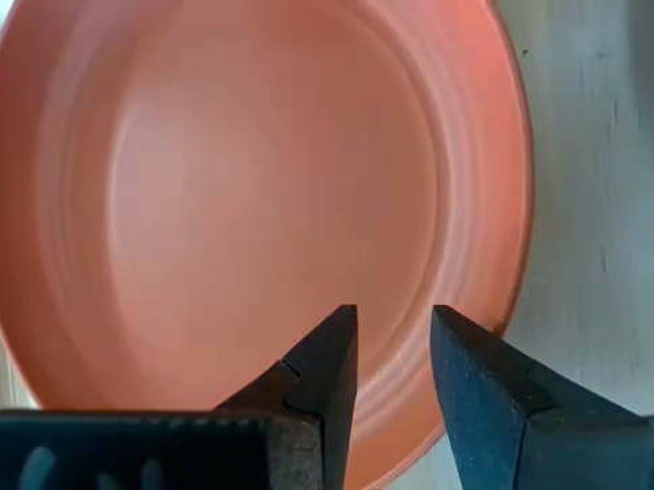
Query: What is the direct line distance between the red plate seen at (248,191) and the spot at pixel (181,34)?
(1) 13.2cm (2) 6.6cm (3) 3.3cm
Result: (2) 6.6cm
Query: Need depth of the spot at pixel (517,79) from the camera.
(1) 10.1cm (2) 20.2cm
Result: (1) 10.1cm
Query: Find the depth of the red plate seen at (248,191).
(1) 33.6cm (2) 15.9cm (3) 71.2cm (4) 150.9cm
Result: (2) 15.9cm
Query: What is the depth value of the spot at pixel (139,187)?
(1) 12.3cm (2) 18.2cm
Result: (2) 18.2cm
